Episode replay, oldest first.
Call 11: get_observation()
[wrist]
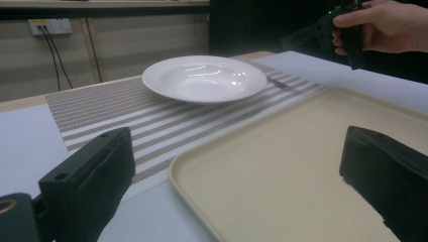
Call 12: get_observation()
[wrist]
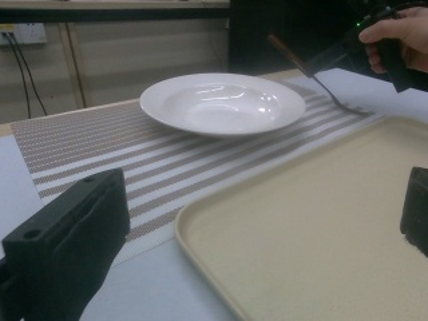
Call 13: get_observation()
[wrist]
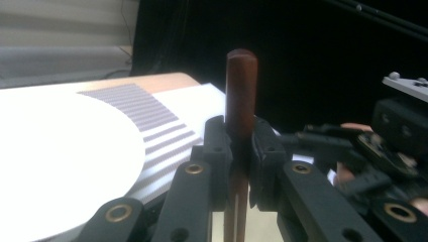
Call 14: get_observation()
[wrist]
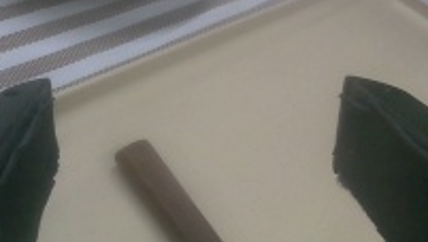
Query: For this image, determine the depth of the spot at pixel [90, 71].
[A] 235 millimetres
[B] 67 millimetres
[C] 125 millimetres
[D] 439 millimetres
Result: A
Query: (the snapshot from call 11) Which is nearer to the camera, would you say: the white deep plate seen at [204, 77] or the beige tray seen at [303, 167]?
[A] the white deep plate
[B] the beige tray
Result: B
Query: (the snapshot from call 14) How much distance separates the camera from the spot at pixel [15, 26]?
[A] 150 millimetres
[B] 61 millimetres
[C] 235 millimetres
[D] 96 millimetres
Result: C
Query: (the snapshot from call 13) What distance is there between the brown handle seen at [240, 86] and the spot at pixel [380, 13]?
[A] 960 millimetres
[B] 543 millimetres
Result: A
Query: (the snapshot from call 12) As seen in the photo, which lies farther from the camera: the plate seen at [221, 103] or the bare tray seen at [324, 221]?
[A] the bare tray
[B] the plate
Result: B
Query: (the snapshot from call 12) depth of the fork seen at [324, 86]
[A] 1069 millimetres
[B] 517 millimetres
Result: B
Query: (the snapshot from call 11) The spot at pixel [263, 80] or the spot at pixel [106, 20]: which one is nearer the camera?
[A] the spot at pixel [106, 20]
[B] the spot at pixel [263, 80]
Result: B
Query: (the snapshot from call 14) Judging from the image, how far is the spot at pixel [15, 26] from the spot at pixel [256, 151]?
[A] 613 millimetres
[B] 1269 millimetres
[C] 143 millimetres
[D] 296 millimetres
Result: C
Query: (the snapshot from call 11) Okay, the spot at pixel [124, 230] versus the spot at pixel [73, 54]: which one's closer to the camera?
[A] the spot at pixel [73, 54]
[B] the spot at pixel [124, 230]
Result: B
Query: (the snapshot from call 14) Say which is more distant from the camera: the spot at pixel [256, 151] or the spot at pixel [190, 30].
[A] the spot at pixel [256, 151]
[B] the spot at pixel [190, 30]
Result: B
